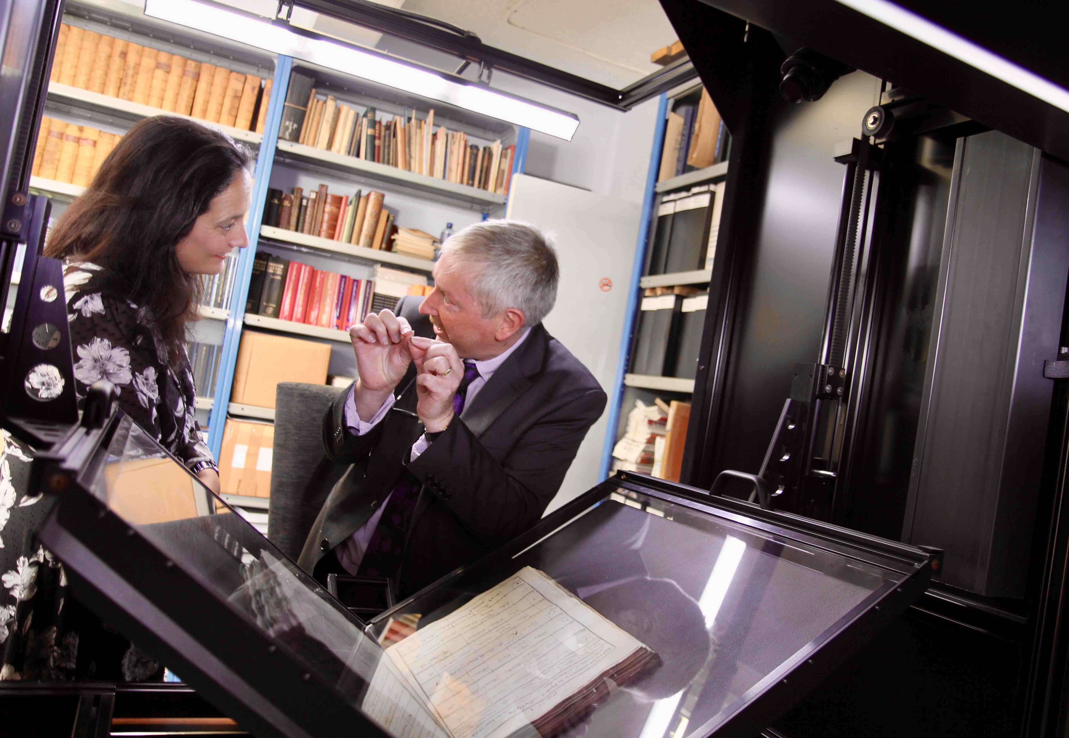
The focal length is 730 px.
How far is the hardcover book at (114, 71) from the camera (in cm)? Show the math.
Endpoints: (122, 39), (108, 95)
Physical span ≈ 24.7 cm
Span in the image = √((122 − 108)² + (95 − 39)²) = 58 px
Distance = focal length × physical span / span in the image = 730 × 24.7 / 58 = 310.9 cm
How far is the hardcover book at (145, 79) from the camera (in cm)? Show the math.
Endpoints: (153, 48), (139, 103)
Physical span ≈ 24.5 cm
Span in the image = √((153 − 139)² + (103 − 48)²) = 57 px
Distance = focal length × physical span / span in the image = 730 × 24.5 / 57 = 313.8 cm
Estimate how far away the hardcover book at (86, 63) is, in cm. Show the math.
Endpoints: (93, 31), (82, 88)
Physical span ≈ 24.6 cm
Span in the image = √((93 − 82)² + (88 − 31)²) = 58 px
Distance = focal length × physical span / span in the image = 730 × 24.6 / 58 = 309.6 cm
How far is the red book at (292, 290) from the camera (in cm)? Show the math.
Endpoints: (296, 261), (285, 320)
Physical span ≈ 28.2 cm
Span in the image = √((296 − 285)² + (320 − 261)²) = 60 px
Distance = focal length × physical span / span in the image = 730 × 28.2 / 60 = 343.1 cm
